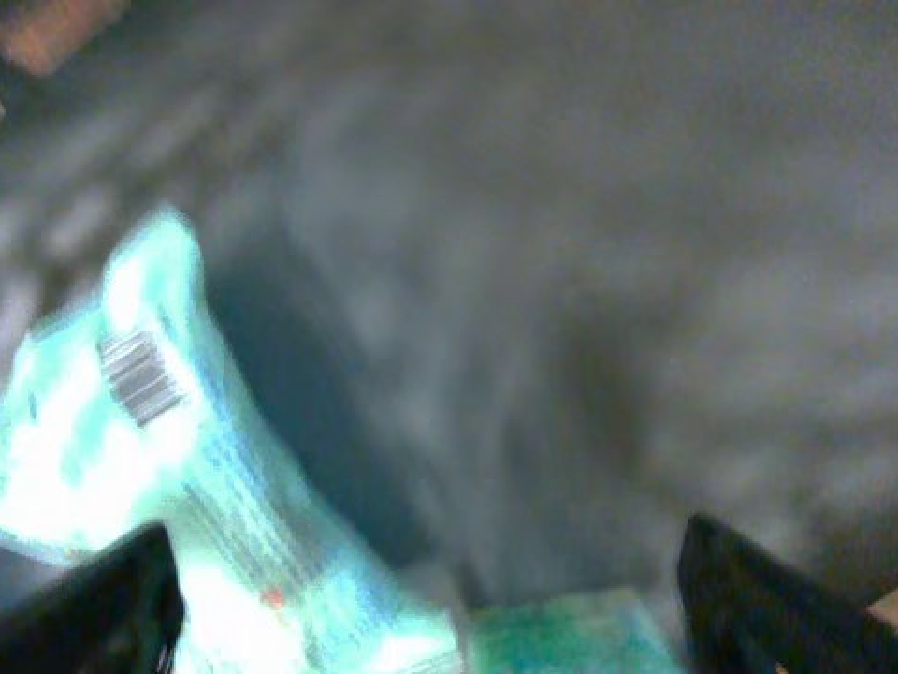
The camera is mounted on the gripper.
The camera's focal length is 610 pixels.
(1) Say the move that gets the fingers lined up with the teal packet at column 586, row 633. I need it in mm. No need to be exact. Write numbers in words.
Solution: Right: forty-five millimetres; down: eighty-one millimetres
(2) What is the forward (approach-axis) distance from the jaw tips to the teal packet at column 586, row 633, in mm? No need to be exact. Write numbers in words.
Solution: Forty-nine millimetres
